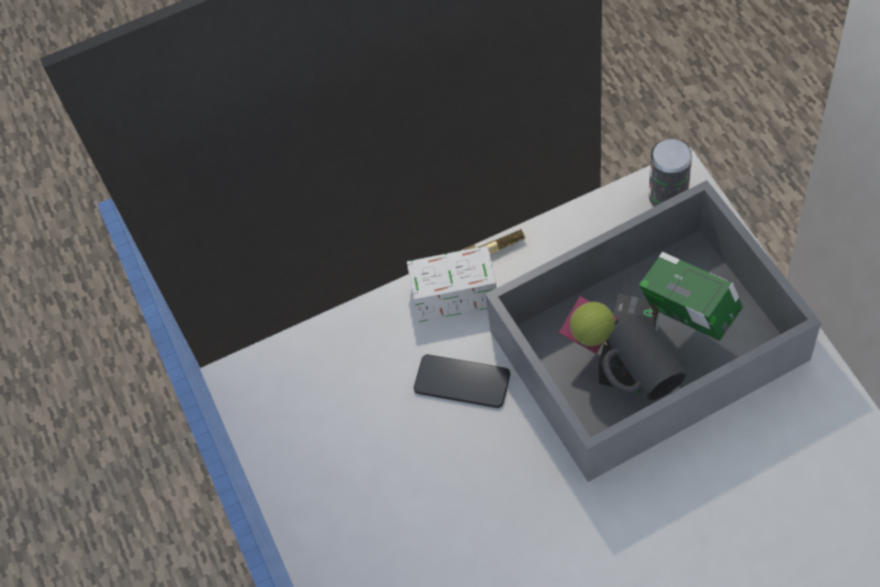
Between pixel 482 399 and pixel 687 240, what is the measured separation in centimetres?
43.6

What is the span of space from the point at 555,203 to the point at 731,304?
0.981 meters

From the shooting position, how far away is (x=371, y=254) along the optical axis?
2857mm

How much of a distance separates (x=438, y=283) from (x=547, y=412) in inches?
10.60

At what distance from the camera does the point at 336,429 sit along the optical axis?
2.196m

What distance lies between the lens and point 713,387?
2.066 m

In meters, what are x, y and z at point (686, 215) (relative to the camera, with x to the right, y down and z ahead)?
(0.393, -0.124, 2.251)

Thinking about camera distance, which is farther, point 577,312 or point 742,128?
point 742,128

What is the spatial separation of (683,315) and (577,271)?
0.199 metres

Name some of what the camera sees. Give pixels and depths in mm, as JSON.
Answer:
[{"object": "box", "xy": [451, 282], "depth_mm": 2224}, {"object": "phone", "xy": [462, 381], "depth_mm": 2209}]

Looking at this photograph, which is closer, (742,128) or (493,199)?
(493,199)

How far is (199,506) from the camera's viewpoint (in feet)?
9.940

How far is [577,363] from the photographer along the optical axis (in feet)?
7.256

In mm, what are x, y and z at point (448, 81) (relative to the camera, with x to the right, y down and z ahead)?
(16, -380, 2525)

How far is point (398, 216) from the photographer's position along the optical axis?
9.163ft

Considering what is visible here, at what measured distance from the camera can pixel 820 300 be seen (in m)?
2.911

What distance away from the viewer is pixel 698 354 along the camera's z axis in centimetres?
220.0

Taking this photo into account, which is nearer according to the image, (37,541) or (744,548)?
(744,548)
